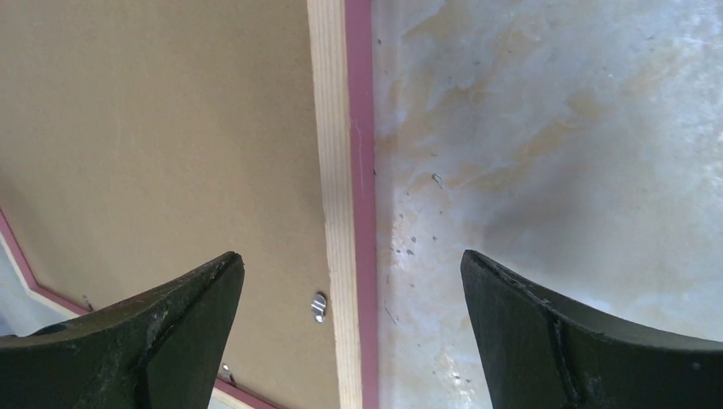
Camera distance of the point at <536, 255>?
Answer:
The point at <536, 255> appears at a camera distance of 145 millimeters.
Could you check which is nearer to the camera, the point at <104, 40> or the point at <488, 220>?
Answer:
In the depth comparison of the point at <104, 40> and the point at <488, 220>, the closer one is the point at <488, 220>.
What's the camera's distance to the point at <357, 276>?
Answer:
The point at <357, 276> lies at roughly 182 millimeters from the camera.
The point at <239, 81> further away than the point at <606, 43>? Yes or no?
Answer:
Yes.
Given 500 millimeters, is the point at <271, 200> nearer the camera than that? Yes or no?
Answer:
Yes.
